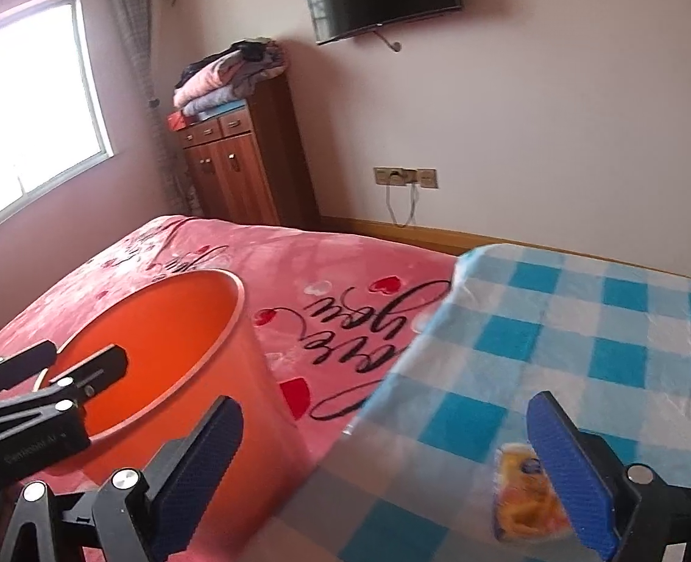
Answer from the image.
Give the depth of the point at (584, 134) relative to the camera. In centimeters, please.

106.0

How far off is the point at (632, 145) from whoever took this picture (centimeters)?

95.2

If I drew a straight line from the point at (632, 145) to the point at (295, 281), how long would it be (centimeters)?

119.2

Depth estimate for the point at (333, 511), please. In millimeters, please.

234

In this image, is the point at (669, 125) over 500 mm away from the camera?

yes

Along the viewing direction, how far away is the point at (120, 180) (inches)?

87.3

